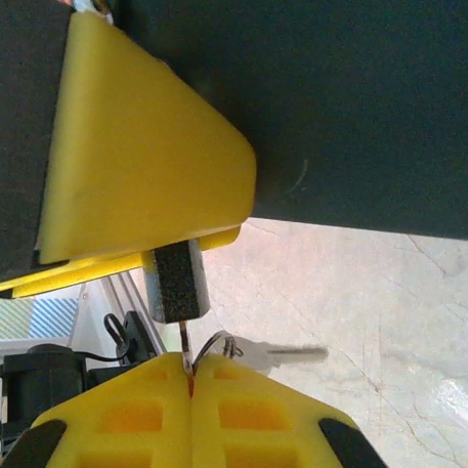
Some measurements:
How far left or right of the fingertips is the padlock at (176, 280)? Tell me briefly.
Should be 0.3 cm left.

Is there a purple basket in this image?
no

